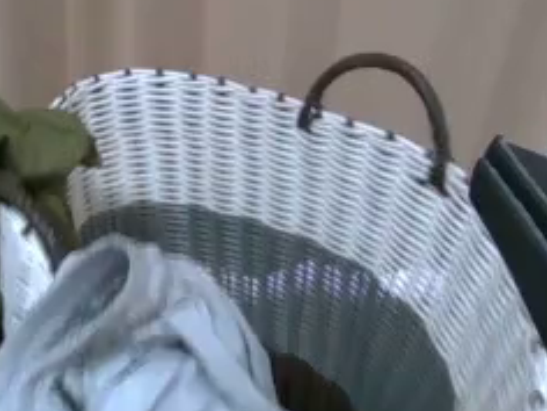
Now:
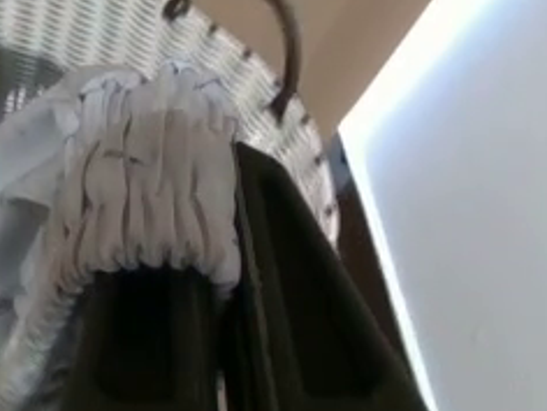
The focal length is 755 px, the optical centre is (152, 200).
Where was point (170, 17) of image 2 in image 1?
[306, 125]
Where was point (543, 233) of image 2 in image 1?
out of view
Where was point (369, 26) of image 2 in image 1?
[518, 129]
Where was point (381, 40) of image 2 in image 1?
[535, 141]
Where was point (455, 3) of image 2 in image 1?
out of view
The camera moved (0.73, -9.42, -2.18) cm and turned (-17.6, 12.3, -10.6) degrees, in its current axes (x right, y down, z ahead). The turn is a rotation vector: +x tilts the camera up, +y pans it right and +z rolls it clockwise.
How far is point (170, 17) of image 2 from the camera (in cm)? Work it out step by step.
In image 1: (306, 125)
Lens distortion: small
Corrected for the turn = (306, 125) rotated by (17.6, -12.3, 10.6) degrees = (181, -102)
Disparity in y = -102 - 17 = -119 px
Pixels from centre = -102 - 200 = -302 px
Depth = (focal length · move down - pixels from centre · move ahead) / disparity = (755 · (-9.42) - (-302) · (-2.18)) / (-119) = (-7112.1 - 658.36) / (-119) = -7770.46 / (-119) = 65.3 cm
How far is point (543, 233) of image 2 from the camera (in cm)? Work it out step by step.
In image 1: out of view, so can't triangulate
Depth by eye ≈ 81.5 cm
